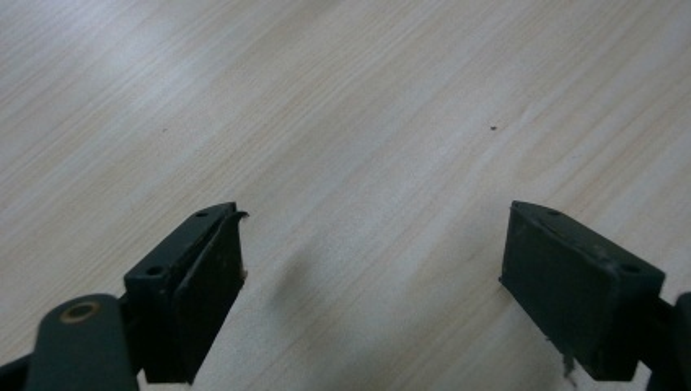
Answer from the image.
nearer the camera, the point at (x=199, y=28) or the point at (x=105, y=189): point at (x=105, y=189)
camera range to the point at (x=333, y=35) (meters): 0.154
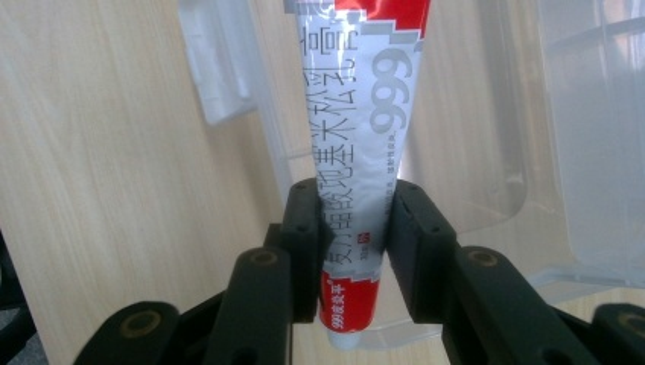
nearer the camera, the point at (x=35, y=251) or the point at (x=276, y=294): point at (x=276, y=294)
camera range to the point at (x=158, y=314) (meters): 0.058
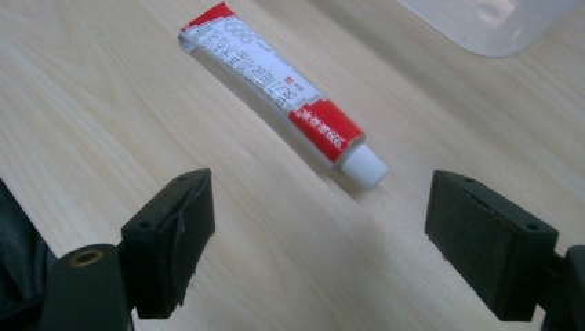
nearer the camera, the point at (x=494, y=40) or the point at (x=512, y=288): point at (x=512, y=288)
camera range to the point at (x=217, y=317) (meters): 0.123
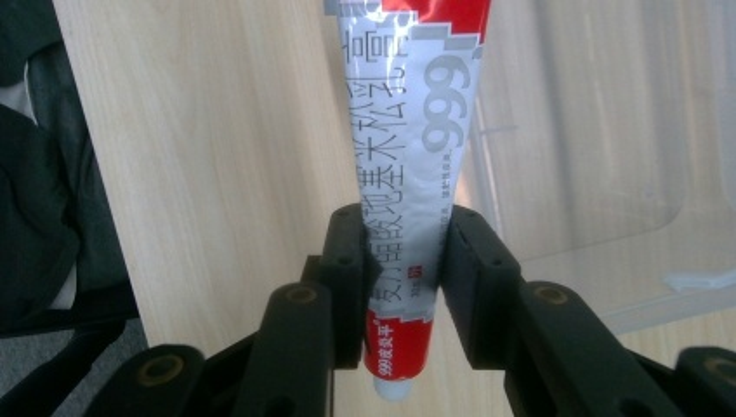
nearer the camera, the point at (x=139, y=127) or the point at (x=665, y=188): point at (x=139, y=127)
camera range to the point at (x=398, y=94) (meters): 0.069
